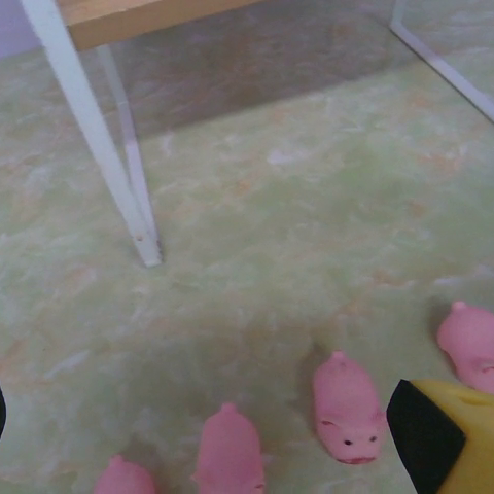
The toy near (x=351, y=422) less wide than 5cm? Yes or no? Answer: yes
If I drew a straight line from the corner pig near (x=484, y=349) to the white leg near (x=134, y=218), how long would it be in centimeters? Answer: 19.1cm
